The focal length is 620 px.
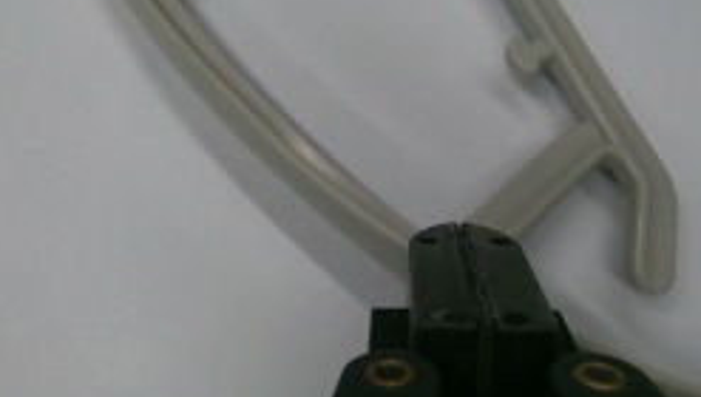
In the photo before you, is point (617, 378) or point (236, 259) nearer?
point (617, 378)

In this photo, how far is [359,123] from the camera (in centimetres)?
14.6

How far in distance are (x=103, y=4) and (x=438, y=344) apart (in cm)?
13.3

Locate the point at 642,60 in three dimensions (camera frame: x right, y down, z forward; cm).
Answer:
(7.3, -3.4, 14.9)

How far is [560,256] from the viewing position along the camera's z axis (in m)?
0.12

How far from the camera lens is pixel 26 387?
12.5 centimetres

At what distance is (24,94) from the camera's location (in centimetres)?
15.3

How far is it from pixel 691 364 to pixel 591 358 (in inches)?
2.64

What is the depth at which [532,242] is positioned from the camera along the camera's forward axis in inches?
4.80

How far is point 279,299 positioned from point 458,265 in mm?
53

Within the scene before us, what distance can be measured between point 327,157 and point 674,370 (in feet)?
0.28

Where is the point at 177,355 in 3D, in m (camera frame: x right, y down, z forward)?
(-0.035, 0.032, 0.126)

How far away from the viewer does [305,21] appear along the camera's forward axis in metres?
0.16

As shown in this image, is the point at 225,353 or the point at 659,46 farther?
the point at 659,46

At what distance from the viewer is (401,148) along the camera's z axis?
142mm

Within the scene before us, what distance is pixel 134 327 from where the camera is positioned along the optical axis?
0.422ft

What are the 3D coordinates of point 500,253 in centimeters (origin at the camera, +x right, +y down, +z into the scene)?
(2.3, 0.8, 9.1)

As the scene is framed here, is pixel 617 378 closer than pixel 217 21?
Yes

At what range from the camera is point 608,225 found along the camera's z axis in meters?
0.13

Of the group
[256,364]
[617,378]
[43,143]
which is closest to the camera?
[617,378]

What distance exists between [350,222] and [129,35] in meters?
0.07

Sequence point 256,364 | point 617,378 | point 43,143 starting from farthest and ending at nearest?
point 43,143 > point 256,364 > point 617,378

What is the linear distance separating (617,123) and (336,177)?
0.07 m
